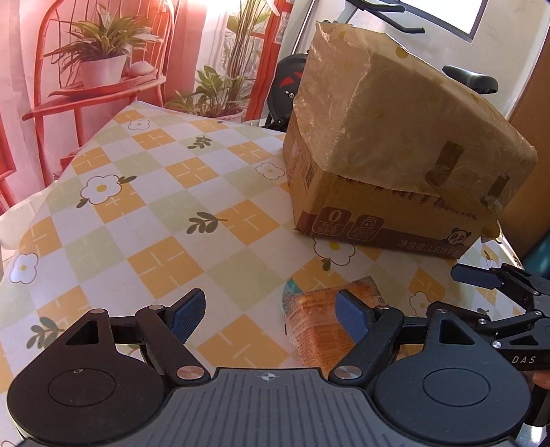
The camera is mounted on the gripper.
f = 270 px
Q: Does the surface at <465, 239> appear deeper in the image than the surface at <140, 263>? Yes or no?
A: Yes
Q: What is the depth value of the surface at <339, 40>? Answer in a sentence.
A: Measured from the camera, the surface at <339, 40> is 19.9 cm away.
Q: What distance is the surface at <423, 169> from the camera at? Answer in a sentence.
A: The camera sees the surface at <423, 169> at a depth of 23.6 cm.
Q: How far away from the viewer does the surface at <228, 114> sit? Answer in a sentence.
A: The distance between the lens and the surface at <228, 114> is 102.3 cm.
